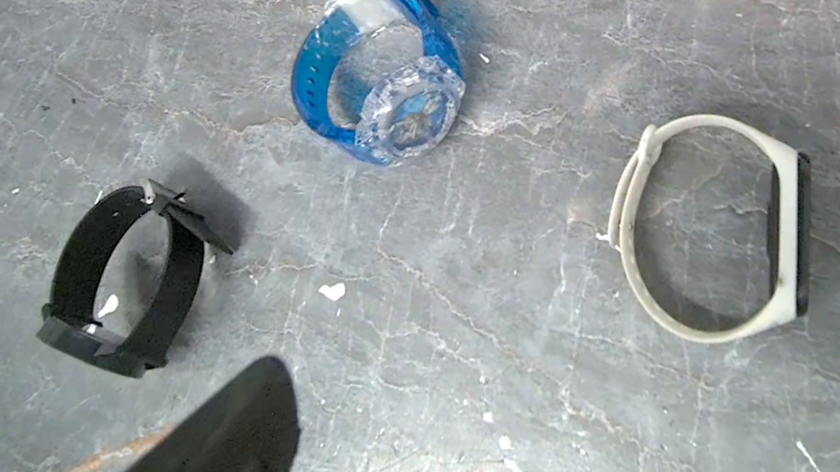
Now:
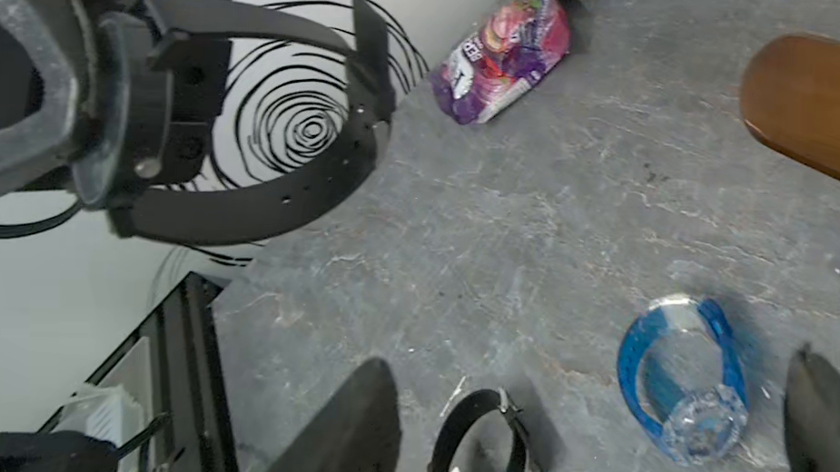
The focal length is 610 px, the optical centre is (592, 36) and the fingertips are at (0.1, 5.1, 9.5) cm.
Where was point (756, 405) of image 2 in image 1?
[476, 74]
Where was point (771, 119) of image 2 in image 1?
out of view
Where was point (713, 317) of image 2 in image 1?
out of view
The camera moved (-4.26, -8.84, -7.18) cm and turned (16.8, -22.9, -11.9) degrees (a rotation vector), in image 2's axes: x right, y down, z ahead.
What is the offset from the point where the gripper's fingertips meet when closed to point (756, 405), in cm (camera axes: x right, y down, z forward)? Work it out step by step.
Match in image 1: (476, 74)
Lens distortion: small, but non-square pixels can throw off triangulation
Depth: about 31.7 cm
Right of the camera: about 8.6 cm
Down from the camera: about 17.9 cm
Offset = (right, down, depth) - fingertips = (8.6, 17.9, 31.7) - (0.1, 5.1, 9.5) = (8.5, 12.8, 22.2) cm
If I closed now, would that point be between the fingertips? no
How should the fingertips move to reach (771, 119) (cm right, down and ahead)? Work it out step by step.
Match in image 1: out of view, so can't triangulate
Depth: about 24.3 cm
Right of the camera: about 7.1 cm
Down from the camera: about 3.1 cm
Offset = (right, down, depth) - fingertips = (7.1, 3.1, 24.3) - (0.1, 5.1, 9.5) = (7.0, -2.0, 14.8) cm
If I closed now, would that point be between the fingertips? no
